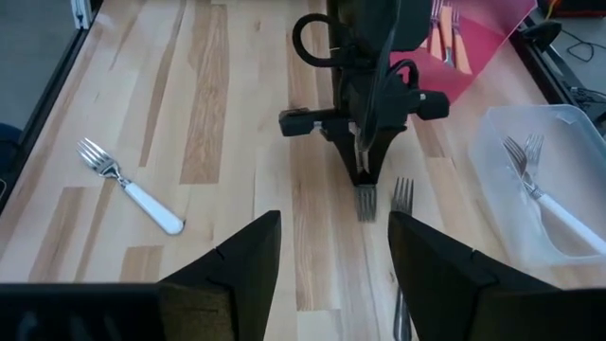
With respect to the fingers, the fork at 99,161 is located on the left.
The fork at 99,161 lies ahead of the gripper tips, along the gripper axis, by 25.4 cm.
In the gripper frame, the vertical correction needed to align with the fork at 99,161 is 6.1 cm down.
